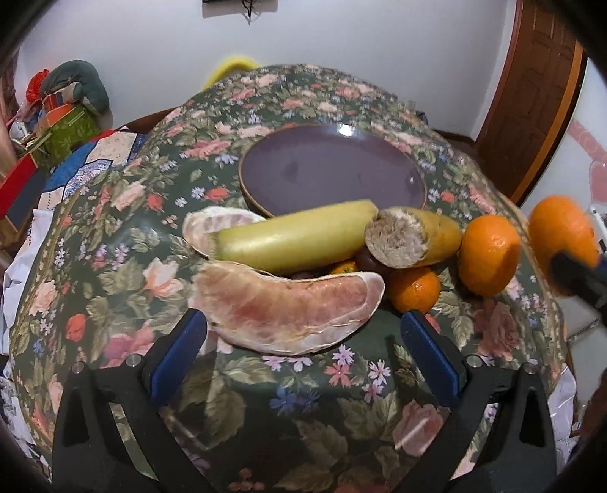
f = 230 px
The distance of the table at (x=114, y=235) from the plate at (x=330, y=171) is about 22.5 cm.
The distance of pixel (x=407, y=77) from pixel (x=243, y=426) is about 189.3 cm.
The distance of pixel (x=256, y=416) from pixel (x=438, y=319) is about 13.4 cm.
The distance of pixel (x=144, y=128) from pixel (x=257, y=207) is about 85.1 cm.
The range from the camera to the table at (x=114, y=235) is 15.4 cm.
